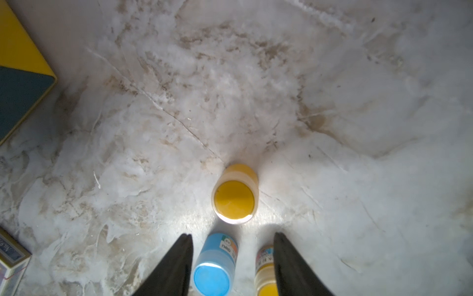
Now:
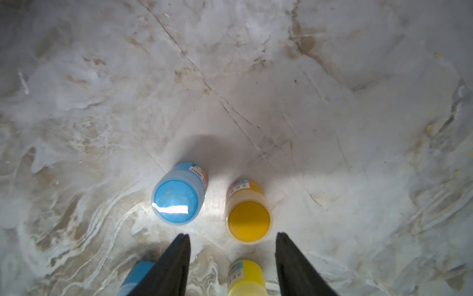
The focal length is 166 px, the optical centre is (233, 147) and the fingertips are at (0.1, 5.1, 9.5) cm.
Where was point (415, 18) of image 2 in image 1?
[439, 77]
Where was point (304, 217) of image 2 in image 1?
[336, 280]
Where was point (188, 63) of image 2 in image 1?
[210, 153]
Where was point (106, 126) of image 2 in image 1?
[153, 207]
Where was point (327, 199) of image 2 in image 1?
[361, 263]
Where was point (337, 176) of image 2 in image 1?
[369, 241]
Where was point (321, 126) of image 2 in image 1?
[343, 194]
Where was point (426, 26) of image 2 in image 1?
[457, 83]
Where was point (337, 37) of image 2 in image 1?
[348, 110]
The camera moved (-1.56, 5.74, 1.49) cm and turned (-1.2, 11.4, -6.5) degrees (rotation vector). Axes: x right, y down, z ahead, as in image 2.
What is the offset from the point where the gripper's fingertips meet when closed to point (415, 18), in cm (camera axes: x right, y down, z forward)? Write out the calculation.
Same point in image 1: (439, 77)
Lens distortion: small
Without the rotation = (439, 77) rotated by (1.2, -11.4, 6.5) degrees = (377, 104)
Parallax in y = 104 - 18 = 86 px
Pixels from centre = 104 - 147 = -43 px
Depth = (focal length * move down - pixels from centre * move ahead) / parallax = (166 * 5.74 - (-43) * 1.49) / 86 = (952.84 - (-64.07)) / 86 = 1016.91 / 86 = 11.8 cm
Right of the camera: about 13.0 cm
Down from the camera: about -8.5 cm
From the fingertips = (right, down, depth) - fingertips = (13.0, -8.5, 11.8) - (0.1, 5.1, 9.5) = (12.9, -13.6, 2.3) cm
Would closing now pinch that exact spot? no
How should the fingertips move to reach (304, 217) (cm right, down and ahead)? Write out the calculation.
Same point in image 1: (336, 280)
Lens distortion: small
Without the rotation = (336, 280) rotated by (1.2, -11.4, 6.5) degrees = (280, 271)
Parallax in y = 271 - 217 = 54 px
Pixels from centre = 271 - 147 = 124 px
Depth = (focal length * move down - pixels from centre * move ahead) / parallax = (166 * 5.74 - 124 * 1.49) / 54 = (952.84 - 184.76) / 54 = 768.08 / 54 = 14.2 cm
Right of the camera: about 6.1 cm
Down from the camera: about 5.6 cm
From the fingertips = (right, down, depth) - fingertips = (6.1, 5.6, 14.2) - (0.1, 5.1, 9.5) = (6.0, 0.5, 4.7) cm
Would closing now pinch that exact spot? no
